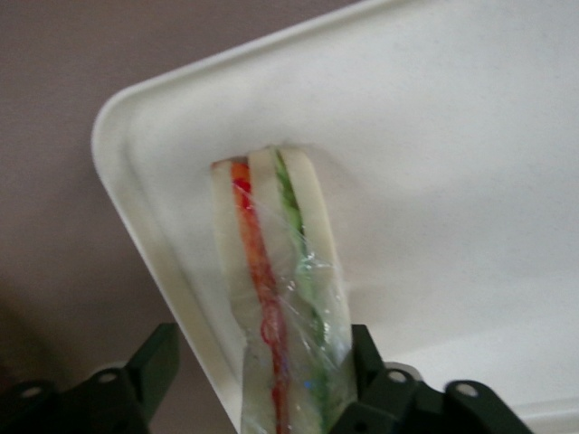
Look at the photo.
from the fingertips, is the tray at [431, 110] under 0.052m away No.
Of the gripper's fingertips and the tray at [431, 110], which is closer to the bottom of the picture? The gripper's fingertips.
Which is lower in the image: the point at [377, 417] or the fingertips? The point at [377, 417].
